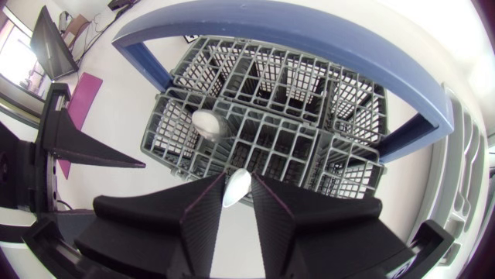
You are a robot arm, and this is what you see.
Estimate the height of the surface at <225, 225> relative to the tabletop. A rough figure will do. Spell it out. zero millimetres
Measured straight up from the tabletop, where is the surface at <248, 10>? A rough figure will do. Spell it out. two hundred eighteen millimetres
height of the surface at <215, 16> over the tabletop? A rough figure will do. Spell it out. two hundred eighteen millimetres
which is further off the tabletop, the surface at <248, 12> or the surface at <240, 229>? the surface at <248, 12>
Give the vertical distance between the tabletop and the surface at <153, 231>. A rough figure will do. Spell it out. two hundred seventeen millimetres
